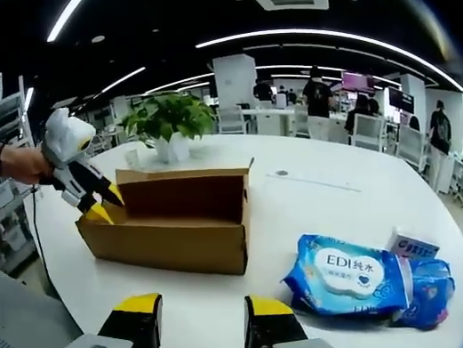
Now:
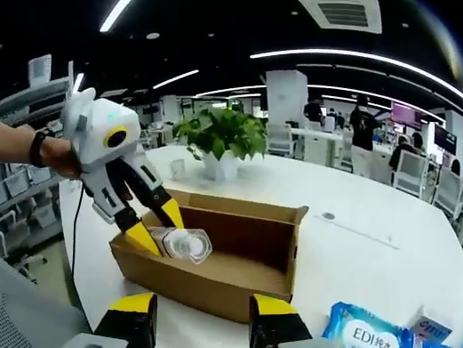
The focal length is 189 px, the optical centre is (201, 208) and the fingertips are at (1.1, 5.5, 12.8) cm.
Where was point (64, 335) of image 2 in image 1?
[50, 329]
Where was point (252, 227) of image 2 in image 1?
[204, 185]
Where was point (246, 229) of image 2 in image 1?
[199, 188]
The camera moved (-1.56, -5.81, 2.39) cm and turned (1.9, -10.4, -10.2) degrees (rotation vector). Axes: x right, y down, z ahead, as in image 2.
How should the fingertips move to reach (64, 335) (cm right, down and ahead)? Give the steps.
In image 1: (50, 329)
Lens distortion: too large to triangulate
Estimated depth ~ 18.0 cm
Right of the camera ~ -21.0 cm
Down from the camera ~ 19.4 cm
Offset = (right, down, depth) - fingertips = (-21.0, 19.4, 18.0) - (1.1, 5.5, 12.8) = (-22.1, 13.9, 5.2) cm
Between the fingers? no
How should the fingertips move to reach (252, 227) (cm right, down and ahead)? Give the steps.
In image 1: (204, 185)
Lens distortion: small
With the camera's turn undone = (204, 185) rotated by (-1.9, 10.4, 10.2) degrees = (242, 195)
Shift in y = 195 - 227 = -32 px
Pixels from centre = 195 - 208 = -13 px
Depth = (focal length * move down - pixels from centre * move ahead) / shift = (189 * (-5.81) - (-13) * 2.39) / (-32) = (-1098.09 - (-31.07)) / (-32) = -1067.02 / (-32) = 33.3 cm
Right of the camera ~ 9.4 cm
Down from the camera ~ 3.5 cm
Offset = (right, down, depth) - fingertips = (9.4, 3.5, 33.3) - (1.1, 5.5, 12.8) = (8.3, -2.0, 20.5) cm
Between the fingers? no
